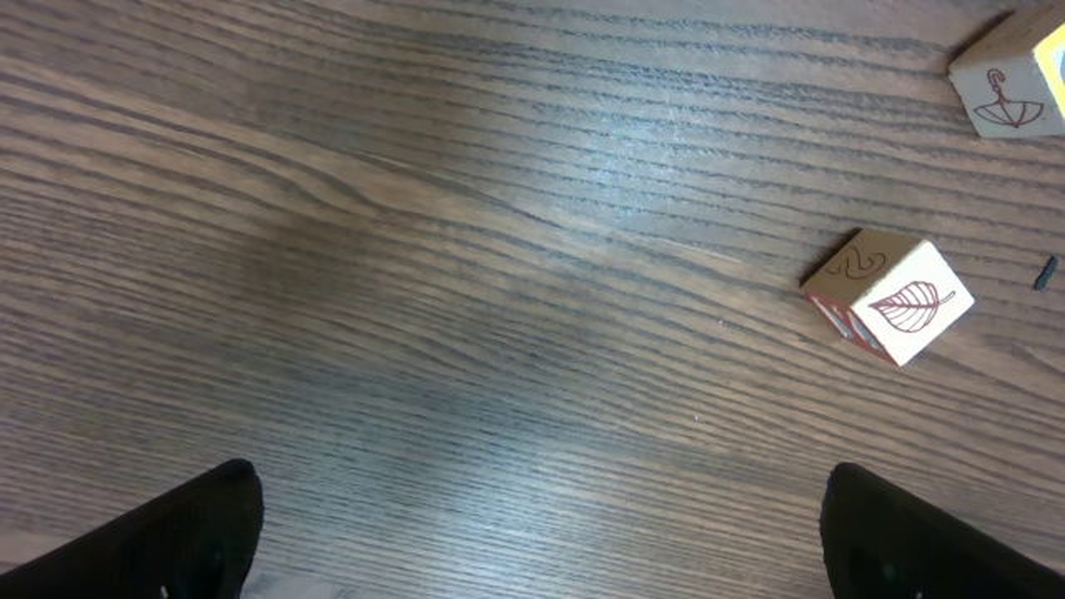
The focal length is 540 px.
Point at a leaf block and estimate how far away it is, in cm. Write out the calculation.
Location: (899, 303)
Edges: (847, 245), (933, 340)
Size in pixels = √((933 - 847)² + (340 - 245)²) = 128 px
Real size ≈ 4.0 cm
Distance from the camera = focal length × real size / size in pixels = 540 × 4.0 / 128 = 16.9 cm
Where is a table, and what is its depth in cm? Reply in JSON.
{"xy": [418, 250], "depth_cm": 18.1}
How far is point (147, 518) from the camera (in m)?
0.071
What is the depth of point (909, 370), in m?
0.206
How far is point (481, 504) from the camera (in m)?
0.206
